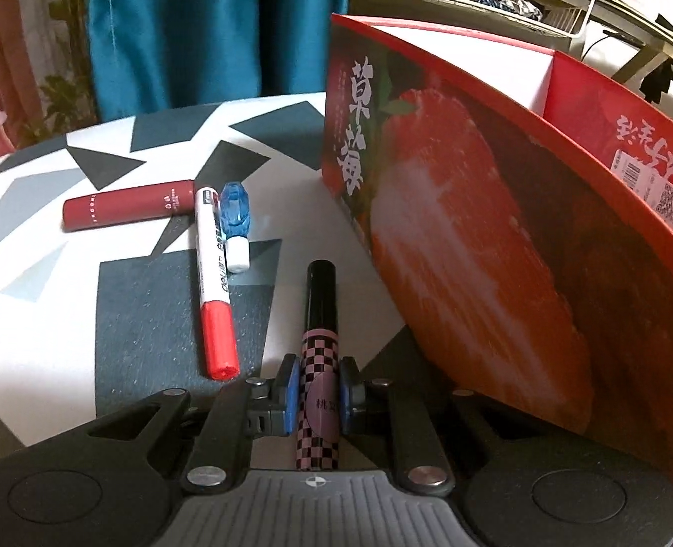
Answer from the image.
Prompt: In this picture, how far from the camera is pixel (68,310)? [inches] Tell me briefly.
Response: The distance from the camera to pixel (68,310) is 7in.

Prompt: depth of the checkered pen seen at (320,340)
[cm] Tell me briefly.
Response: The distance from the camera to the checkered pen seen at (320,340) is 15cm.

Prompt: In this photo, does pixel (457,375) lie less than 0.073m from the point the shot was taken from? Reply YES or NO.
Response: NO

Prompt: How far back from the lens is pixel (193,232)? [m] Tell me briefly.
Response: Pixel (193,232) lies at roughly 0.22m from the camera.

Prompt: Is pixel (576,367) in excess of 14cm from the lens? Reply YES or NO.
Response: NO

